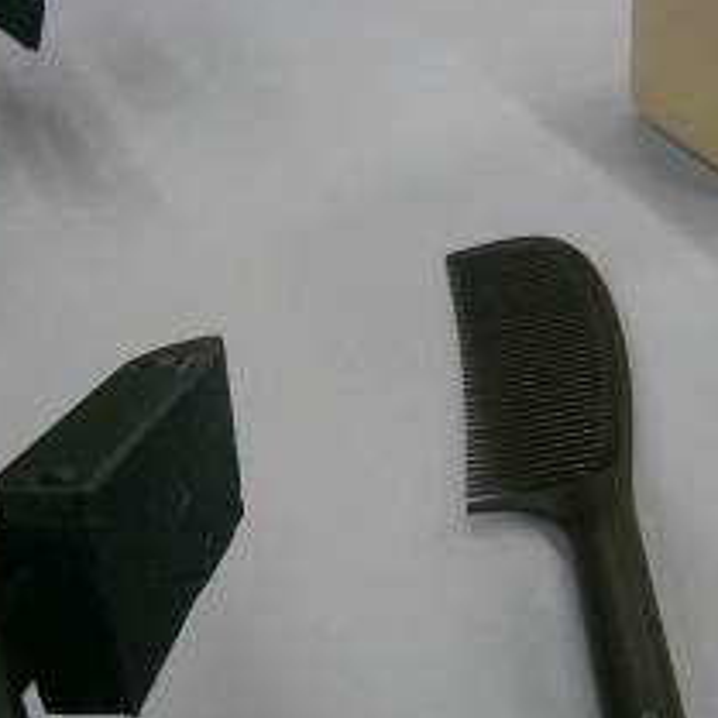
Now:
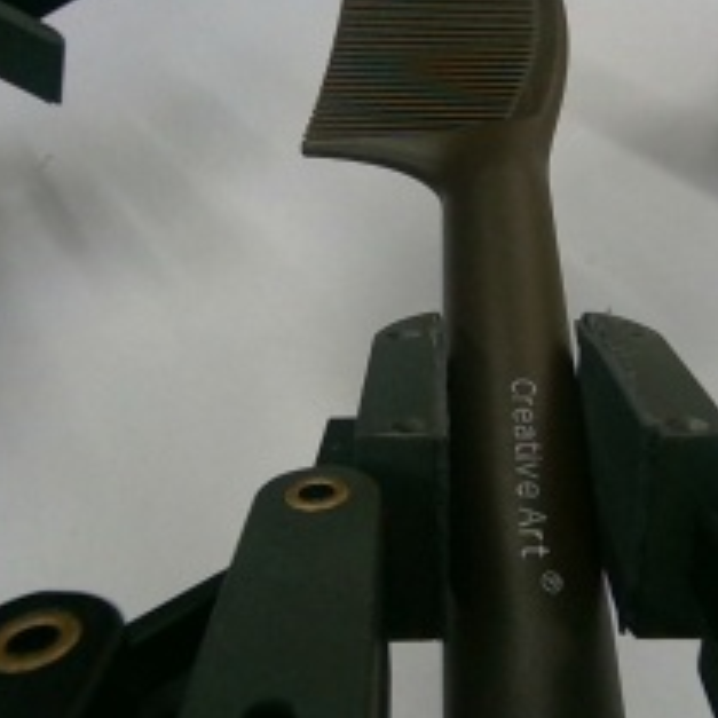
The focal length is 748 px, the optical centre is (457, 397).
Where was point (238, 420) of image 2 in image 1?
[167, 317]
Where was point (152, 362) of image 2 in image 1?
[96, 260]
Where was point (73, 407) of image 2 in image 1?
[19, 291]
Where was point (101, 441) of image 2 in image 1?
[41, 323]
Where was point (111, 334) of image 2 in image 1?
[61, 232]
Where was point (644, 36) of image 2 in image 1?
[577, 29]
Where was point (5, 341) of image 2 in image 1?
out of view
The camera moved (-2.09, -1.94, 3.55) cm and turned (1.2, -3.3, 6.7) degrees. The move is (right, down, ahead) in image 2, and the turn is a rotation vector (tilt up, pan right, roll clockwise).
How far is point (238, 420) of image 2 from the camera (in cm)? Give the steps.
In image 1: (167, 317)
Lens distortion: small
Corrected for the turn = (167, 317) rotated by (-1.2, 3.3, -6.7) degrees = (210, 365)
Shift in y = 365 − 420 = -55 px
Pixels from centre = 365 − 397 = -32 px
Depth = (focal length × move down − pixels from centre × move ahead) ÷ shift = (748 × (-1.94) − (-32) × 3.55) ÷ (-55) = (-1451.12 − (-113.6)) ÷ (-55) = -1337.52 ÷ (-55) = 24.3 cm
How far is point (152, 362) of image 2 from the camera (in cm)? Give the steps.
In image 1: (96, 260)
Lens distortion: small
Corrected for the turn = (96, 260) rotated by (-1.2, 3.3, -6.7) degrees = (137, 319)
Shift in y = 319 − 362 = -43 px
Pixels from centre = 319 − 397 = -78 px
Depth = (focal length × move down − pixels from centre × move ahead) ÷ shift = (748 × (-1.94) − (-78) × 3.55) ÷ (-43) = (-1451.12 − (-276.9)) ÷ (-43) = -1174.22 ÷ (-43) = 27.3 cm
